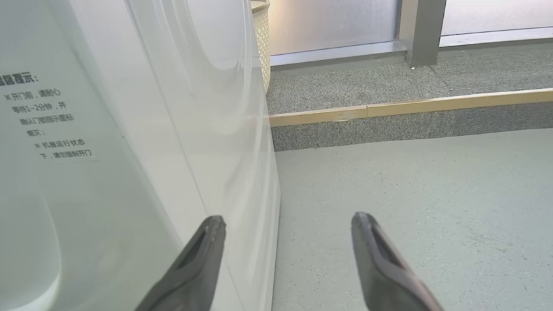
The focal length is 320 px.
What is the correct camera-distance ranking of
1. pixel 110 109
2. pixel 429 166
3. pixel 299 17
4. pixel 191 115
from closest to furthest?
pixel 110 109, pixel 191 115, pixel 429 166, pixel 299 17

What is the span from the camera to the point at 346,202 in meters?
0.750

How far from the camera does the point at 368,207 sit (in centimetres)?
72.7

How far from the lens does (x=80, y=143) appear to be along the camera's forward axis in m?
0.173

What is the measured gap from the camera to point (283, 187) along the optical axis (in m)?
0.817

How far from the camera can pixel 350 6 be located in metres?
1.063

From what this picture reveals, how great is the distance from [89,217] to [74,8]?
4.92 inches

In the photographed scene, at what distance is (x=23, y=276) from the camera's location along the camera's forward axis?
0.285m

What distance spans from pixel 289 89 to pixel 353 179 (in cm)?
37.3

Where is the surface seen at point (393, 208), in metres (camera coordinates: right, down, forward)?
(0.265, 0.121, 0.715)

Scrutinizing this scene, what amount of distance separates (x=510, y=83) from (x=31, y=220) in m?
1.067

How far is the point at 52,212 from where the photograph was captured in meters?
0.204

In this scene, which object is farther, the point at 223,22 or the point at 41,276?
the point at 223,22

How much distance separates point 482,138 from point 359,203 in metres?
0.438

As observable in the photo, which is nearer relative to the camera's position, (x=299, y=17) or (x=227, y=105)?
(x=227, y=105)

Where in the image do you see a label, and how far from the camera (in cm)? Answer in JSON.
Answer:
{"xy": [44, 117], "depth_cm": 16.5}

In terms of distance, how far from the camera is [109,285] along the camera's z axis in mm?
249

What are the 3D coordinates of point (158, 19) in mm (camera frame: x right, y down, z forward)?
(-76, -87, 214)
